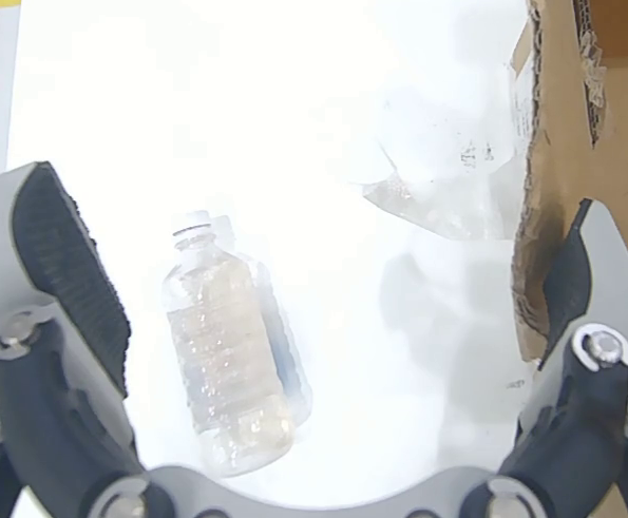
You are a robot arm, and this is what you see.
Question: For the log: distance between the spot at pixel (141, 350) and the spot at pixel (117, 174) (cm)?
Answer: About 14.9 centimetres

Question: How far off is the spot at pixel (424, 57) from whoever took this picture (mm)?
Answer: About 373 millimetres

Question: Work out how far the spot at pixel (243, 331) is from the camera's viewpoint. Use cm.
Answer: About 39.2 centimetres

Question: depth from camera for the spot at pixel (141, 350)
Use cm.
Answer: About 42.7 centimetres

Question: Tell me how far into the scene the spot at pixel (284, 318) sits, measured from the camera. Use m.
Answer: About 0.402 metres

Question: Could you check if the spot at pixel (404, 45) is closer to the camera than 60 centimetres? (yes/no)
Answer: Yes

